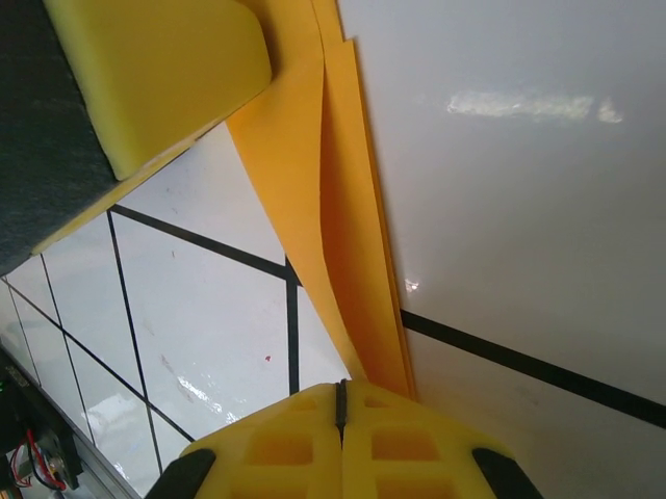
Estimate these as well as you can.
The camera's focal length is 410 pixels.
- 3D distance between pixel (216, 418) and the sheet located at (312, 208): 4.2 inches
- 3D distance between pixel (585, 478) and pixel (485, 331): 1.2 inches
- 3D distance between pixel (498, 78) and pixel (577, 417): 2.3 inches
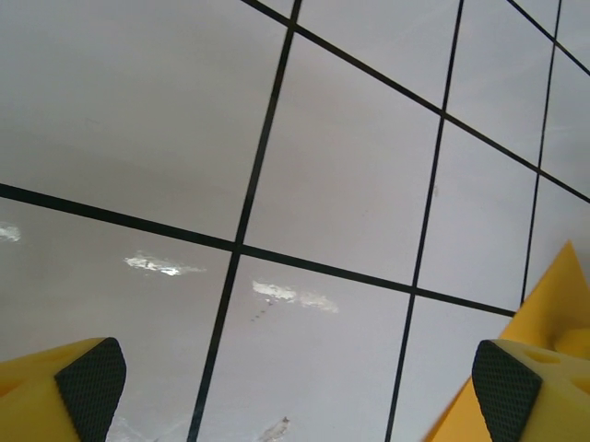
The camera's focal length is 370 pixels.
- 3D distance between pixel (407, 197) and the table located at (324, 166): 2.1 inches
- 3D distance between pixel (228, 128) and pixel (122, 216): 2.0 inches
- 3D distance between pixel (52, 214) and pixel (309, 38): 5.0 inches
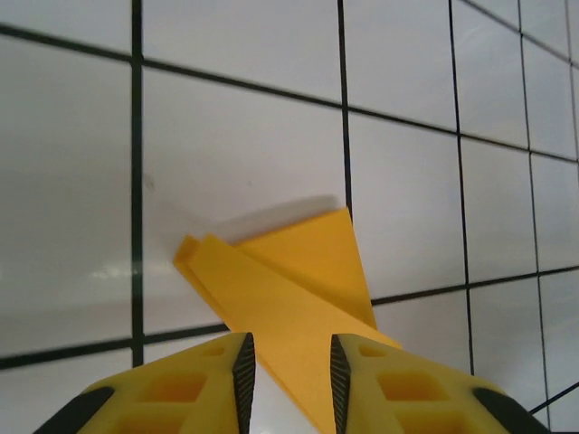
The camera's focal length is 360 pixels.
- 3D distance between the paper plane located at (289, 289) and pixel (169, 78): 3.8 inches
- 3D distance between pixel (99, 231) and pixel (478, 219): 9.0 inches
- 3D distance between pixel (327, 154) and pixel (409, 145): 2.5 inches
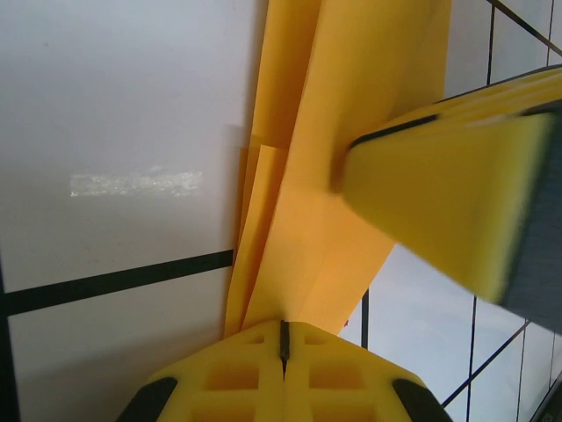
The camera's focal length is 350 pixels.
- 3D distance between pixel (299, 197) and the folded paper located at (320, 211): 0.3 inches
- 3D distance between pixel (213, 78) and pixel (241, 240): 1.5 inches
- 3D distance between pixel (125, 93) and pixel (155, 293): 1.6 inches
